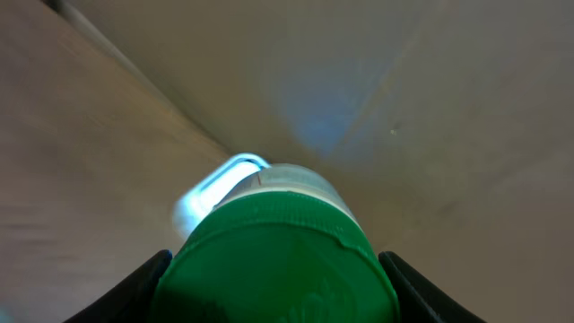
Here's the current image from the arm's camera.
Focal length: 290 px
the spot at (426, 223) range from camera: 35 centimetres
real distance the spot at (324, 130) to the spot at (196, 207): 19 centimetres
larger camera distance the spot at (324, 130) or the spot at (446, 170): The spot at (324, 130)
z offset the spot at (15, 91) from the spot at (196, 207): 8 centimetres
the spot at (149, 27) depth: 47 centimetres
